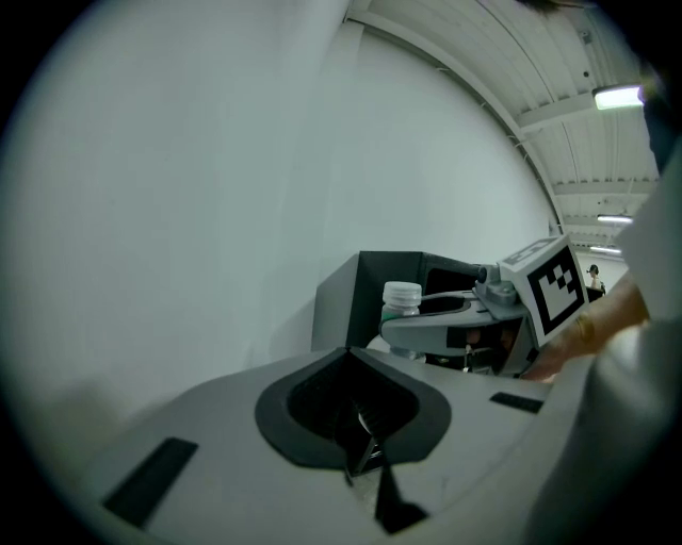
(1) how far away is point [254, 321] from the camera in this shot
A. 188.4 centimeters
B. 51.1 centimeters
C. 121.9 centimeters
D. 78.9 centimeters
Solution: B
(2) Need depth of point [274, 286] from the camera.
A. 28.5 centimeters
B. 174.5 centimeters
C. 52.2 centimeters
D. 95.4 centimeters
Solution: C
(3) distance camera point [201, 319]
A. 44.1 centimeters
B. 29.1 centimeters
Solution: A
